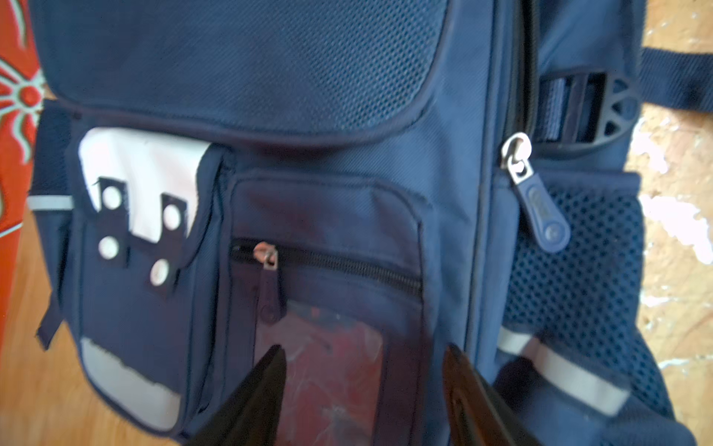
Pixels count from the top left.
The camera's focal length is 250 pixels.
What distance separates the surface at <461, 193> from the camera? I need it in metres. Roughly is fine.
0.10
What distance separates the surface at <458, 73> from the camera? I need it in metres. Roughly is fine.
0.09
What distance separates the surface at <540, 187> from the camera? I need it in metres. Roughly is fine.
0.09
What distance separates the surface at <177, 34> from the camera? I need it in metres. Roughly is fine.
0.12
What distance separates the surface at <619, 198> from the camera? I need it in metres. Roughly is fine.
0.09
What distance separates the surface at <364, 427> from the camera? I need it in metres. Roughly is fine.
0.12
